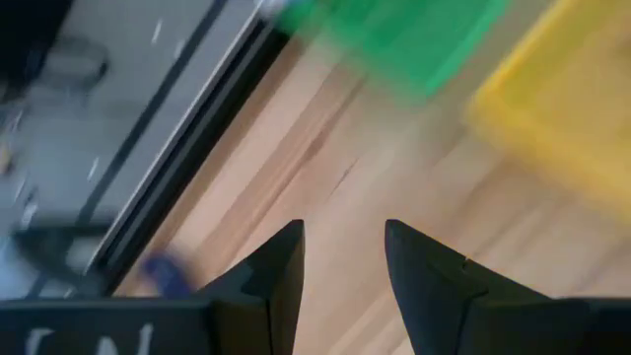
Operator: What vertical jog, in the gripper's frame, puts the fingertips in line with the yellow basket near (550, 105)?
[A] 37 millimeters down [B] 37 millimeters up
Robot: [B] 37 millimeters up
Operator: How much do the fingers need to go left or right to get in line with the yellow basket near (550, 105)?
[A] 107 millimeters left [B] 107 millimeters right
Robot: [B] 107 millimeters right
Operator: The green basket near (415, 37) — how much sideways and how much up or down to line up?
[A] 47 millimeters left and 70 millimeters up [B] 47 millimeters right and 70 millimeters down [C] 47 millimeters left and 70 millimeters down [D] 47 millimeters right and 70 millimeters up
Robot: [D] 47 millimeters right and 70 millimeters up
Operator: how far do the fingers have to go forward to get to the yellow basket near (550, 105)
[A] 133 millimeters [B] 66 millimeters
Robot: [B] 66 millimeters
